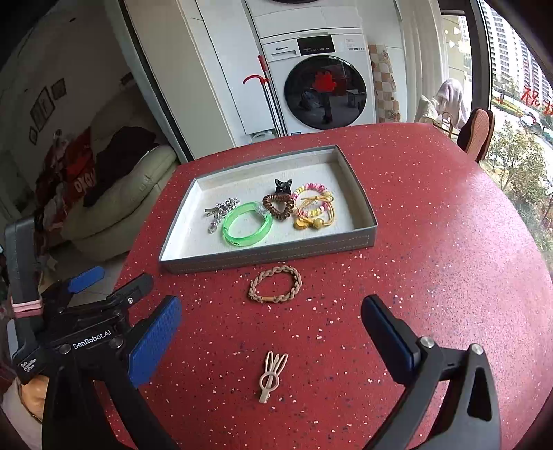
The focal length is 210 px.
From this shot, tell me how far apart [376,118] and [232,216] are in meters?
1.340

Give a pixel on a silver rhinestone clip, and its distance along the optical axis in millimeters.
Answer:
(219,210), 350 millimeters

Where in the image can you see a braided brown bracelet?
(274, 288)

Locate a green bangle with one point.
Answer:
(247,229)

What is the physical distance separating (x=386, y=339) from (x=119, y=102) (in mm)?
1830

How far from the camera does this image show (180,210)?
34.9cm

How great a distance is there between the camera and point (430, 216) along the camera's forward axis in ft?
0.787

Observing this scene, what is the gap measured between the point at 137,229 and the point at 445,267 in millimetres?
1254

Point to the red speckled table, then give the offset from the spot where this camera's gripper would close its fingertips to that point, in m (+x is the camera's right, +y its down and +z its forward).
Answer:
(432, 242), offset (0.206, -0.029, 0.086)

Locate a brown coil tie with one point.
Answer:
[278, 207]

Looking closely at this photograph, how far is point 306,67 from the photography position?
899mm

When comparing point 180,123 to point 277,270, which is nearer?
point 277,270

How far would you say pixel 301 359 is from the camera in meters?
0.181

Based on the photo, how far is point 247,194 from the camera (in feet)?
1.220

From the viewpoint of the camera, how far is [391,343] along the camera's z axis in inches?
2.75

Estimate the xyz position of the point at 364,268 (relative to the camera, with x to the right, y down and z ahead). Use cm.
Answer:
(10.7, 3.7, 22.6)

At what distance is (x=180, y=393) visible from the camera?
0.580ft

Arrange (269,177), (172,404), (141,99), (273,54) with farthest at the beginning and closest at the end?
(141,99) > (273,54) > (269,177) > (172,404)

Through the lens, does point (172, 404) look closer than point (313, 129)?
Yes

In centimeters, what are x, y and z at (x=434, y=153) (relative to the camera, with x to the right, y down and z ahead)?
(34.5, -17.4, 32.4)

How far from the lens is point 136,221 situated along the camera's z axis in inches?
38.25

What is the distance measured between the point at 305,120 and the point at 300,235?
3.765 ft

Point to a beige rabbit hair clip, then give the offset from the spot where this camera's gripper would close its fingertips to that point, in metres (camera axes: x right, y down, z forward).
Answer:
(271, 376), offset (0.000, 0.097, 0.043)
